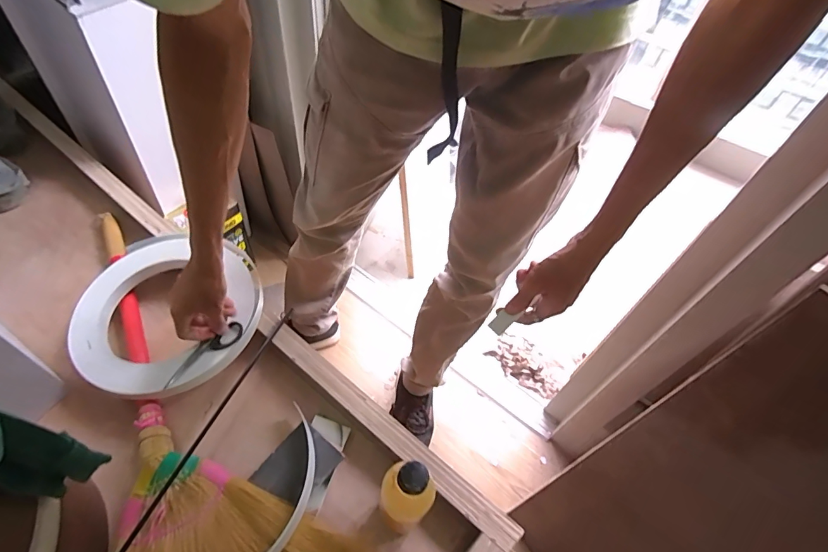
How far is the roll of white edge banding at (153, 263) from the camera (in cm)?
66.6
